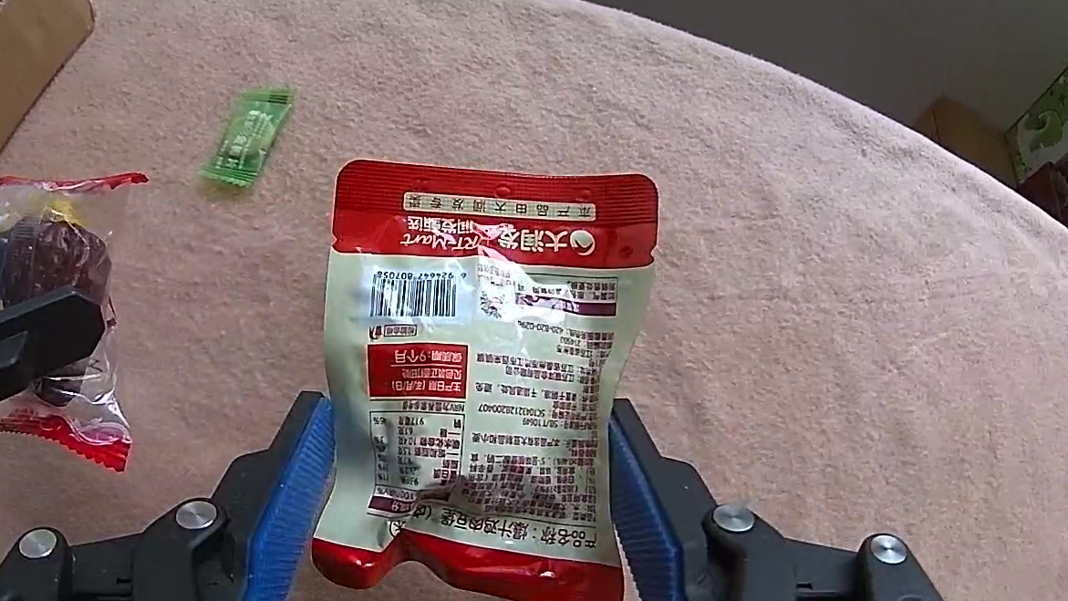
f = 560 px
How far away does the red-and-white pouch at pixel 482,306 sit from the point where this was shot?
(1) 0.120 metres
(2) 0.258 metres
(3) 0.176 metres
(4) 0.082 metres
1
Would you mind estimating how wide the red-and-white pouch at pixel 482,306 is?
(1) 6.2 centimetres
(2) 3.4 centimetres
1
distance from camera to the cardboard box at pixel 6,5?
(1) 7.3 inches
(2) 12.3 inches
1
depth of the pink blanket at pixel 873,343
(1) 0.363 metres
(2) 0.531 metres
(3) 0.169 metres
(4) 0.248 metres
3
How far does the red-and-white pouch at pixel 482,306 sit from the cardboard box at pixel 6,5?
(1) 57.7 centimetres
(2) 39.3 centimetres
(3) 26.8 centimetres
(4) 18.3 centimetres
3
